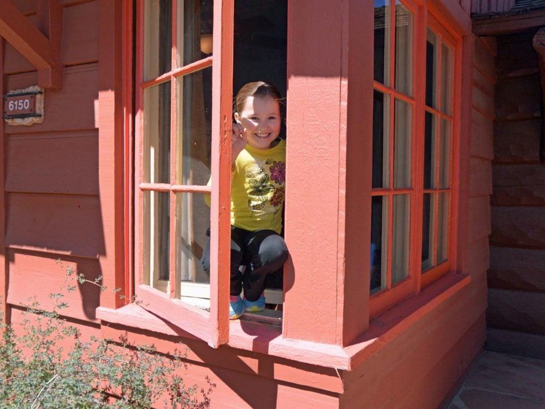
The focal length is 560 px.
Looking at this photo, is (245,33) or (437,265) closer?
(437,265)

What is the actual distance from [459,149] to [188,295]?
2095 millimetres

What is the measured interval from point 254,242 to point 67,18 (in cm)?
147

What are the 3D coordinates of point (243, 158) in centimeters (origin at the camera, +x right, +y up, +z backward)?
(-13, 21, -248)

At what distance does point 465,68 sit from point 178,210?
2231 mm

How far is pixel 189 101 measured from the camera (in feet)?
7.16

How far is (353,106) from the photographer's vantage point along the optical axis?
6.38 ft

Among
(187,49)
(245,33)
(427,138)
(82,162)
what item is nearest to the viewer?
(187,49)

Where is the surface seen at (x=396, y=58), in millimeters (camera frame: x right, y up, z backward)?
(582, 687, -2646)

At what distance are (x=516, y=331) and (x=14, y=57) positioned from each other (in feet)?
12.5

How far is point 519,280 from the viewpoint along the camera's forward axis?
4153mm

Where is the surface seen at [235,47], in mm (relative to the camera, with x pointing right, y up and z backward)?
(-263, 1106, -3962)

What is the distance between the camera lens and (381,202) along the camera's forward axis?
8.19 feet

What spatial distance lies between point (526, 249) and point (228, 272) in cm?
304

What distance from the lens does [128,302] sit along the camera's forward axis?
260 centimetres

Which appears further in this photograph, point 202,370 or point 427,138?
point 427,138

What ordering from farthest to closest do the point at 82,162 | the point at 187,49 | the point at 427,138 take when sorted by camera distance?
the point at 427,138 > the point at 82,162 > the point at 187,49

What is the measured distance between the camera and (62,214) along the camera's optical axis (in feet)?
9.07

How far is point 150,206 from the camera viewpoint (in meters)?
2.45

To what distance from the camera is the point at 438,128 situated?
325 cm

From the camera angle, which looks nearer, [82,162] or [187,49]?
[187,49]

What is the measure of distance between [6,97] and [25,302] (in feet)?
3.51

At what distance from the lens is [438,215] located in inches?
134
